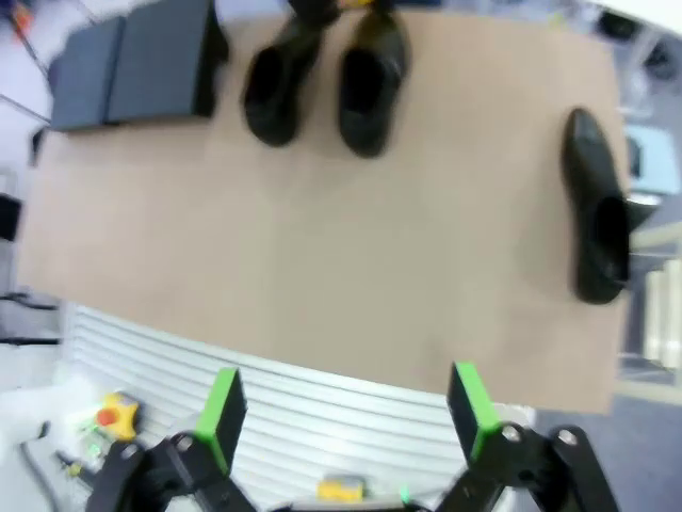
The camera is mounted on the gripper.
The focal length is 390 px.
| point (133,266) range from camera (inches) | 23.7 |
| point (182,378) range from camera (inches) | 27.9 |
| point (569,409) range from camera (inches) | 17.0 |
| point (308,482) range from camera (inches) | 24.8 |
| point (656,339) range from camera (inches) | 37.1 |
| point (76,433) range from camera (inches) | 26.1 |
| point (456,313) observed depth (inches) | 19.0 |
